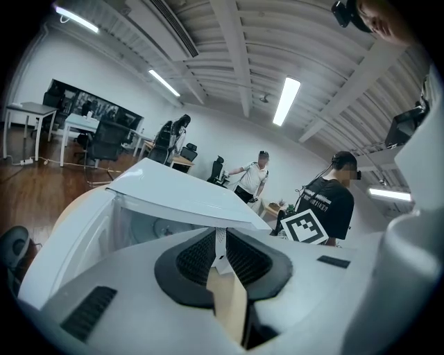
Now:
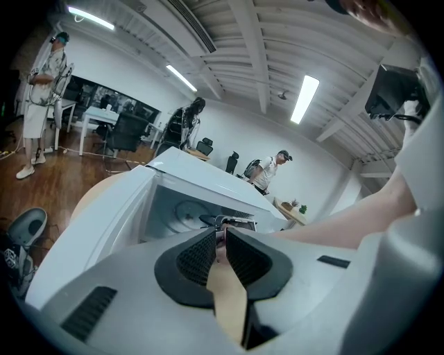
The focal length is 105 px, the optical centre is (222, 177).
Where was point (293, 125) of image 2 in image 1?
[276, 127]
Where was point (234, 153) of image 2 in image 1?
[219, 157]
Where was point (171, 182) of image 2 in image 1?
[134, 204]
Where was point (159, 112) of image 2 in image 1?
[141, 118]
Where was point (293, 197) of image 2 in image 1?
[280, 198]
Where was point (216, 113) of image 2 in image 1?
[199, 117]
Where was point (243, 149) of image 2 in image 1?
[228, 153]
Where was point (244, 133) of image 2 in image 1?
[228, 137]
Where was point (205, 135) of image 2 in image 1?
[189, 141]
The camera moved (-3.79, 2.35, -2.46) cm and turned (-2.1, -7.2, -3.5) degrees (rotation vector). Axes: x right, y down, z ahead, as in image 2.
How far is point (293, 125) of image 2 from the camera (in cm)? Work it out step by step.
In image 1: (276, 127)
Lens distortion: too large to triangulate
Estimated depth ≈ 239.9 cm
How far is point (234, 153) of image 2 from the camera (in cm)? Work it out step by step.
In image 1: (219, 157)
Lens distortion: small
Without the rotation = (219, 157) rotated by (2.1, 7.2, 3.5) degrees = (234, 153)
Shift in x = 234 - 234 = 0 px, too small to triangulate
Estimated depth ≈ 287.4 cm
